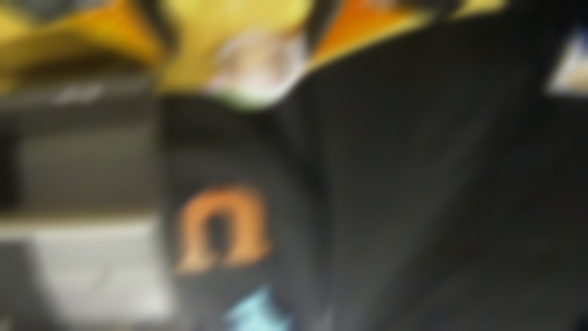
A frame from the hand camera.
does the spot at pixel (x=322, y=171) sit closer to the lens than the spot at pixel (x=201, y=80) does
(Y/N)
N

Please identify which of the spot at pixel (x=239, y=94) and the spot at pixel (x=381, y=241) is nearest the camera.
That would be the spot at pixel (x=239, y=94).

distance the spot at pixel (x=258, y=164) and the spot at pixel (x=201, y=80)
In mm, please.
Roughly 348 millimeters.

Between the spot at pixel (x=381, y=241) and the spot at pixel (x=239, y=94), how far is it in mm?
They're about 687 millimeters apart.

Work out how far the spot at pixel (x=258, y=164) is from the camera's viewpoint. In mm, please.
It's 818 millimeters away.

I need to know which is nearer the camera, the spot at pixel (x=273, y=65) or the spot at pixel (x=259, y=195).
The spot at pixel (x=273, y=65) is the nearer one.

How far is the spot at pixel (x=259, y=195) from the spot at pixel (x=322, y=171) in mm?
Best guess: 249 millimeters.

